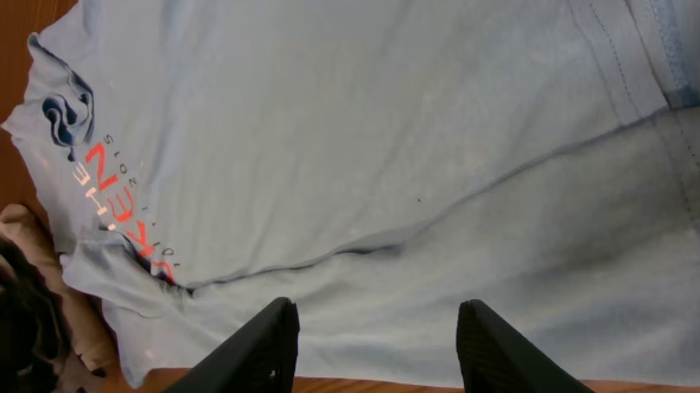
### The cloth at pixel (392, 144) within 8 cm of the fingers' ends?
No

